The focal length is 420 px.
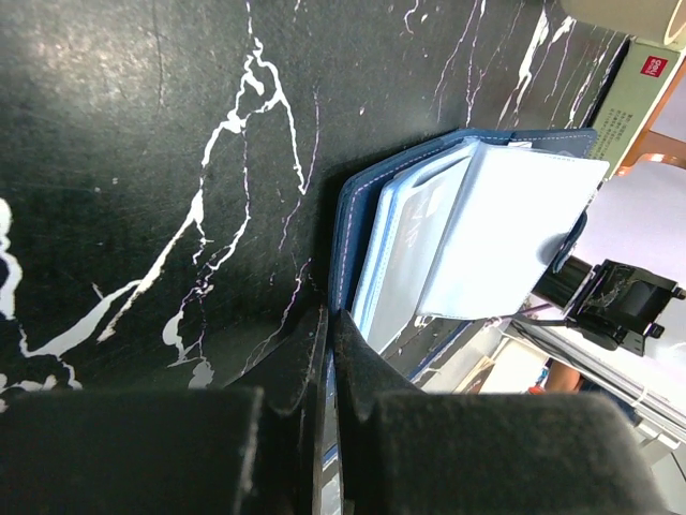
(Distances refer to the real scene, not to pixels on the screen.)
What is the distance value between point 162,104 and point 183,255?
3.3 cm

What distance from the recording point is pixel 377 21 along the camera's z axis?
97mm

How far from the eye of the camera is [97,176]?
6.8 cm

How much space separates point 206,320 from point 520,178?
131 millimetres

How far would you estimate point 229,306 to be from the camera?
0.369ft

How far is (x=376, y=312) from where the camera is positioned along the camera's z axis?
15.6 centimetres

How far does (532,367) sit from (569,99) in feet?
2.31

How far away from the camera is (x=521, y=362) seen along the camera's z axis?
2.812 ft

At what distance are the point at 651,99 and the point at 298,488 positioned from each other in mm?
388

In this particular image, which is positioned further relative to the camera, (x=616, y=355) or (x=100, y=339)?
(x=616, y=355)

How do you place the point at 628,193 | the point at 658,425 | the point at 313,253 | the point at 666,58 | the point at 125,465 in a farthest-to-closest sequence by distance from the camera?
the point at 658,425
the point at 628,193
the point at 666,58
the point at 313,253
the point at 125,465

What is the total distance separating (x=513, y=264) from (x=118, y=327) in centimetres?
17.5

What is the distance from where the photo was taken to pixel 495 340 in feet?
2.51

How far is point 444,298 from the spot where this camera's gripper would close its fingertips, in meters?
0.08

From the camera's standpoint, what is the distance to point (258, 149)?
91 mm

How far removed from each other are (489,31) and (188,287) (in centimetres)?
12.7

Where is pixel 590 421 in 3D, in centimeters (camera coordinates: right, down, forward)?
(2.0, 1.2, 3.2)

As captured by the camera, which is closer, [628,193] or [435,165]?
[435,165]

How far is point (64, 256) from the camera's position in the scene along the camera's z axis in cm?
7.0

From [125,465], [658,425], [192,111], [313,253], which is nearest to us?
[125,465]

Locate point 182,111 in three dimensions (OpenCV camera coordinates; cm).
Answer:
(-2.7, -2.6, 7.3)

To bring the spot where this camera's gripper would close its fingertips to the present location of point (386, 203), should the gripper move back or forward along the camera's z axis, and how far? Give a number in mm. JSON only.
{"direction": "back", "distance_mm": 29}

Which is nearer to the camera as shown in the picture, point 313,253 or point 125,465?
point 125,465

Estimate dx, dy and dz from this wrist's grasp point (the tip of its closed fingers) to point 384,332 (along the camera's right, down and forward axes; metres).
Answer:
(0.022, 0.011, 0.028)

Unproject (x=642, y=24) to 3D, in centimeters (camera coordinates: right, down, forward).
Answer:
(10.3, -7.9, 14.0)

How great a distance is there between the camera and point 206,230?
0.09 metres

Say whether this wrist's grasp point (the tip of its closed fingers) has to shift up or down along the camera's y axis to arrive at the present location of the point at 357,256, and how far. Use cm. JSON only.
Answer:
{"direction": "up", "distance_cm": 2.0}
